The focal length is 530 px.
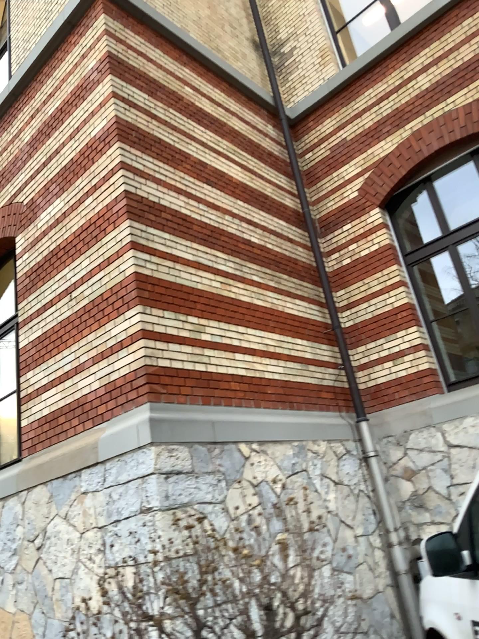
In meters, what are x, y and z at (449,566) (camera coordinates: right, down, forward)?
(1.04, 1.25, 2.61)

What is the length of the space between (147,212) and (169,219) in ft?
0.77

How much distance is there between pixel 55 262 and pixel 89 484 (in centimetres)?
212

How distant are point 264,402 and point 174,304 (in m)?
1.21

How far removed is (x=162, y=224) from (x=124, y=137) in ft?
3.19

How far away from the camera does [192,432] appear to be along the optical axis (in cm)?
394

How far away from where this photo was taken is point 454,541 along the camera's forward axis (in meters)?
2.68

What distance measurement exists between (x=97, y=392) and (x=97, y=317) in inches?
24.6

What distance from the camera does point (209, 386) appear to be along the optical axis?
4.42 meters

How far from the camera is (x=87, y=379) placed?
4.38m

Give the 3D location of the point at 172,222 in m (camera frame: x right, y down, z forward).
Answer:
(-0.59, -0.80, 4.68)

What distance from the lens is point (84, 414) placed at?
14.2ft

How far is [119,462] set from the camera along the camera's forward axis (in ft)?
12.3

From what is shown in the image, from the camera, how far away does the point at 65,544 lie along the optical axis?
3924mm

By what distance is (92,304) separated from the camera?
450 centimetres

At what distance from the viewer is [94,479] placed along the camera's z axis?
3.85 meters

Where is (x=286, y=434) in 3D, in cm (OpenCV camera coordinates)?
(43, 107, 464)
